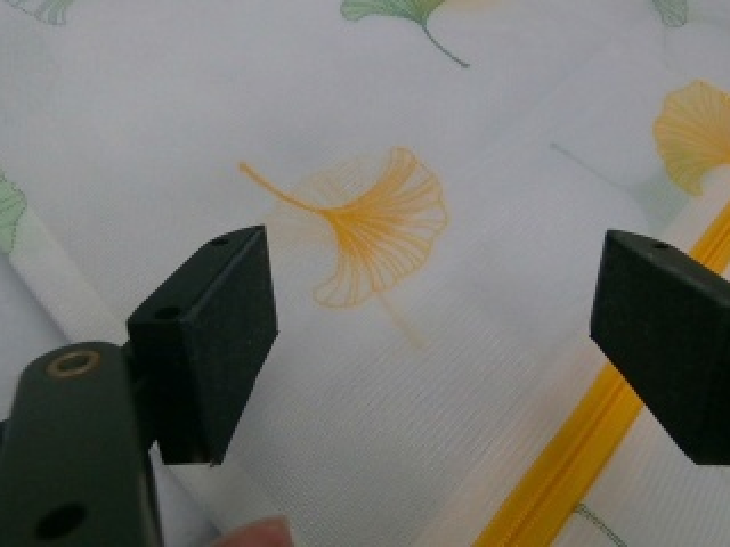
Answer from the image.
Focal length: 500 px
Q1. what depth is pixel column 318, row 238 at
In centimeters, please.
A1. Looking through the camera, pixel column 318, row 238 is about 13.5 cm away.

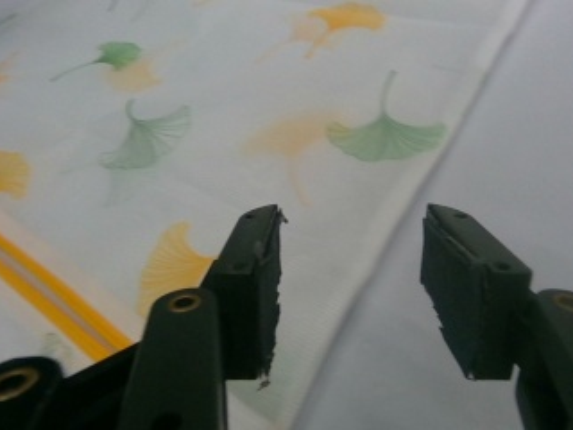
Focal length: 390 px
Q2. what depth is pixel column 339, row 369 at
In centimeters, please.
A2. Looking through the camera, pixel column 339, row 369 is about 13.3 cm away.

